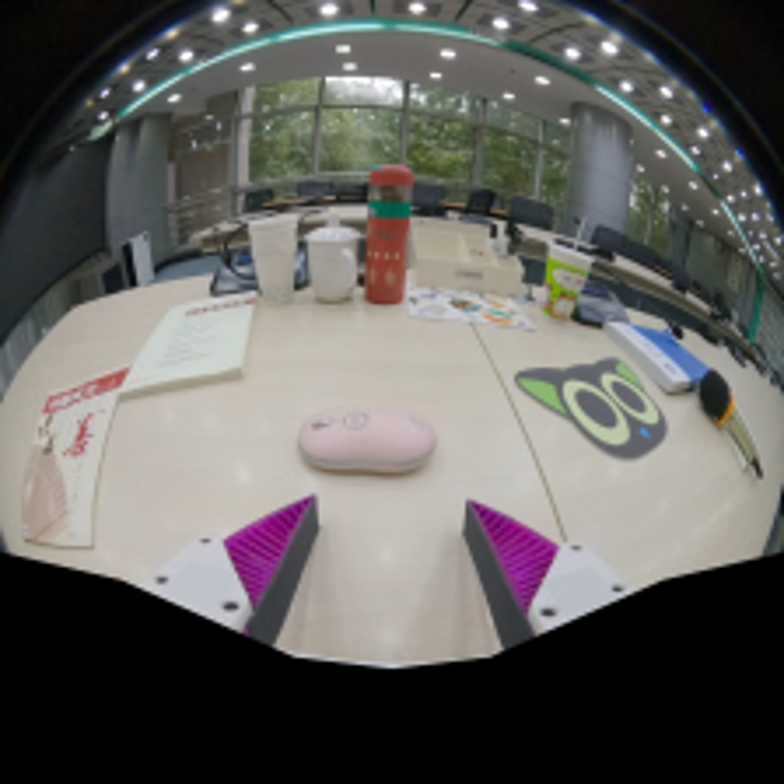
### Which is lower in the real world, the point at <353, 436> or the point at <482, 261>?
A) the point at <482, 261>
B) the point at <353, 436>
B) the point at <353, 436>

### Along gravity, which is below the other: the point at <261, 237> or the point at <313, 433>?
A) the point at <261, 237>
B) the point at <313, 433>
B) the point at <313, 433>

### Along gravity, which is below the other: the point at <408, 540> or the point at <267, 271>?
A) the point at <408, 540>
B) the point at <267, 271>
A) the point at <408, 540>

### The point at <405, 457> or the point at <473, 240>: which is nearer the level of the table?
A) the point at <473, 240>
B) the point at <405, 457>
B) the point at <405, 457>

